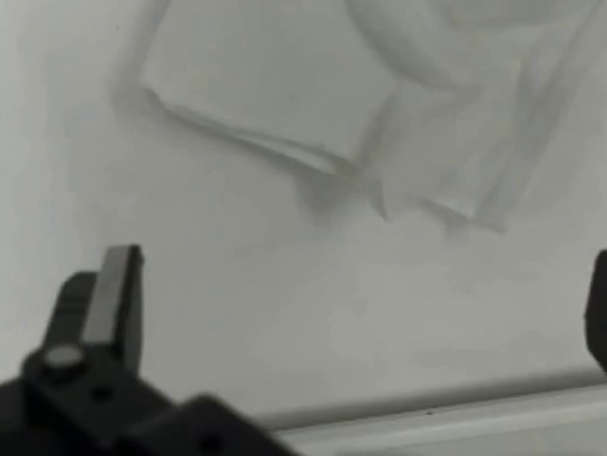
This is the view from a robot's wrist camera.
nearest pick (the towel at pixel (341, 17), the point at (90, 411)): point at (90, 411)
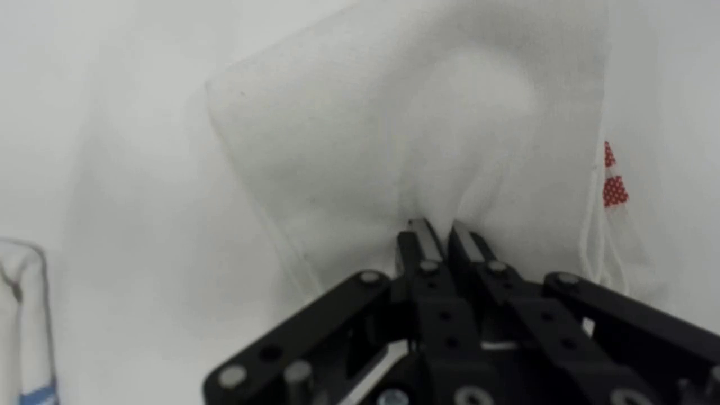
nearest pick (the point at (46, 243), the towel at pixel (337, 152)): towel at pixel (337, 152)
